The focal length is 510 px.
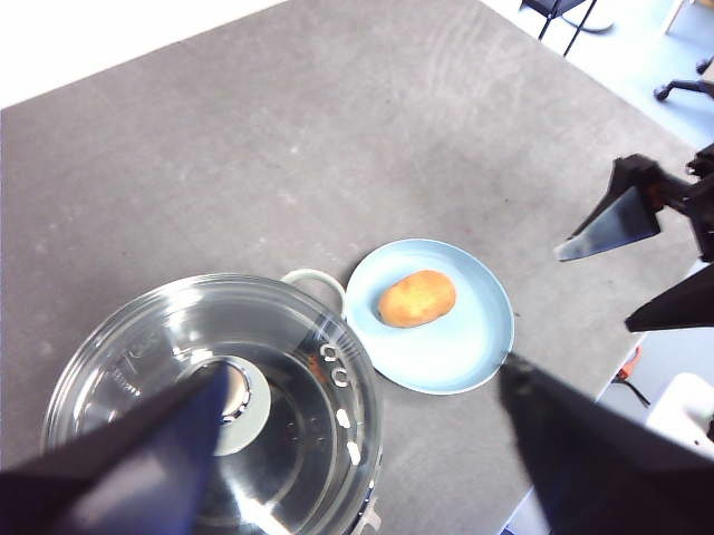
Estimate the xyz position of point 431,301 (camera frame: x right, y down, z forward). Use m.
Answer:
(0.074, 0.037, 0.565)

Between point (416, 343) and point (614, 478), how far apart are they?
50.6 cm

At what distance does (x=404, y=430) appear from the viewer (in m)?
0.535

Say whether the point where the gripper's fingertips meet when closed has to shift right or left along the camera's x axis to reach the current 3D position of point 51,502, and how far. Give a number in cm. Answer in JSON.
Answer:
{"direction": "left", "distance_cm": 4.2}

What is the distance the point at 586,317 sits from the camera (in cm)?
64.8

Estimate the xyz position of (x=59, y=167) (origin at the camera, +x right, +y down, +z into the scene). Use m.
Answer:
(-0.381, -0.126, 0.636)

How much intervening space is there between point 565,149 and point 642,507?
0.810m

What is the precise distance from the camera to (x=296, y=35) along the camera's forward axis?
85.4 centimetres

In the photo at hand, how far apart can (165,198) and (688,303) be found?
57.3 centimetres

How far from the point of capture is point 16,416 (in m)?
0.482

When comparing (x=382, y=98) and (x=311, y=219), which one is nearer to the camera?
(x=311, y=219)

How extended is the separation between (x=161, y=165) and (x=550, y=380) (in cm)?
65.0

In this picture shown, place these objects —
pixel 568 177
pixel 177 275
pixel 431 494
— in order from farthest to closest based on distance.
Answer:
pixel 568 177 → pixel 177 275 → pixel 431 494

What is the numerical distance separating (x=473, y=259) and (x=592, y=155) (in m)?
0.325

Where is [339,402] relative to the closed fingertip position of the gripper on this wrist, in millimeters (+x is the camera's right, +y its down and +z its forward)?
(-21, 85, 285)

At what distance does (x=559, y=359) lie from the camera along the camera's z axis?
60.9cm

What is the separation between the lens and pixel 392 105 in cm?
79.9

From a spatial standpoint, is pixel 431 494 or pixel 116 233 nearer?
pixel 431 494

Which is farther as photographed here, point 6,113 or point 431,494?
point 6,113

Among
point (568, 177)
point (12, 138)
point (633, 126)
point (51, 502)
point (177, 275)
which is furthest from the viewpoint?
point (633, 126)

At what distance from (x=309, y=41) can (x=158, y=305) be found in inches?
23.22

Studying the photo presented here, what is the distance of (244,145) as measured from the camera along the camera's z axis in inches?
27.81

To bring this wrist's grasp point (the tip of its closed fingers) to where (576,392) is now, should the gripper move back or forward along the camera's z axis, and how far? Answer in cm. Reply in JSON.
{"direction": "back", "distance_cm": 2.8}

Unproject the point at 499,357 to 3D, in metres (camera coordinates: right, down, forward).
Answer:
(0.153, 0.102, 0.581)

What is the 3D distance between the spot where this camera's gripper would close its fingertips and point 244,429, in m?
0.249

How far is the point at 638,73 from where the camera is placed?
7.624 ft

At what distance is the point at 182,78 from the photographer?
753 mm
